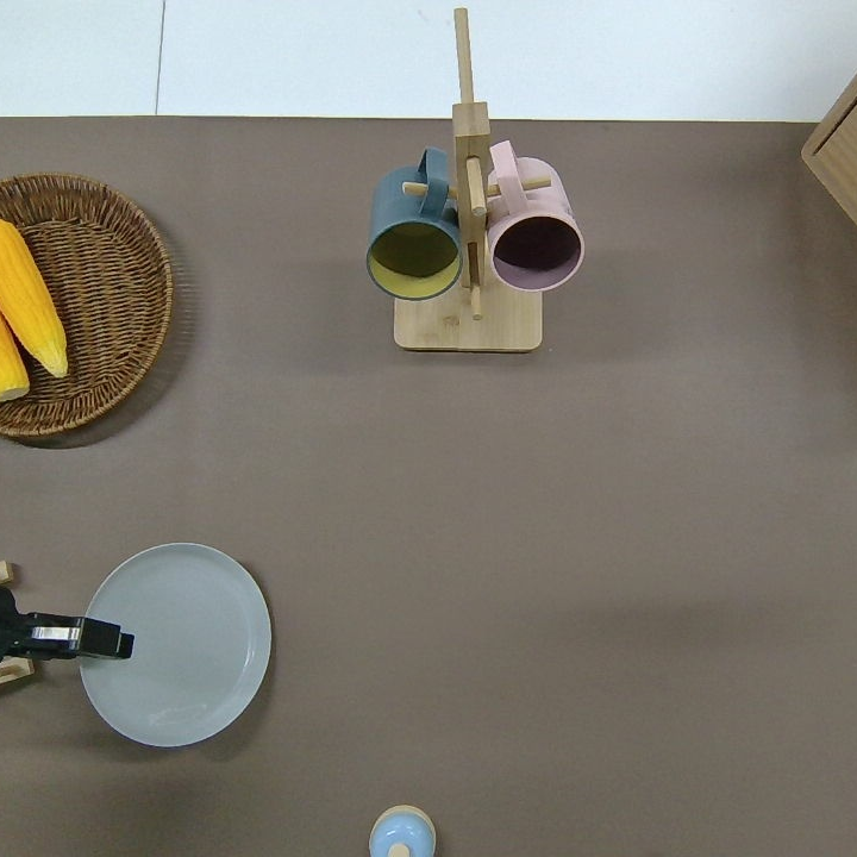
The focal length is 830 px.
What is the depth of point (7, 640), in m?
0.635
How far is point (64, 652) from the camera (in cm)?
69.1
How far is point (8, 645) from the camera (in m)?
0.637
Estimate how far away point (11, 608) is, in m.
0.644
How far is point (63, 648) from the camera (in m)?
0.699
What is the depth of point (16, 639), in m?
0.641
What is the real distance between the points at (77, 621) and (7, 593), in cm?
5.7
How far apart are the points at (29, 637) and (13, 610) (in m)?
0.025
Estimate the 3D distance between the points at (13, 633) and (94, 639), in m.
0.062
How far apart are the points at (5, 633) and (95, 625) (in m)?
0.068
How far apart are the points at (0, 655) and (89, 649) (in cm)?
6.3
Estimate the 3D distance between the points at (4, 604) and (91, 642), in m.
0.072
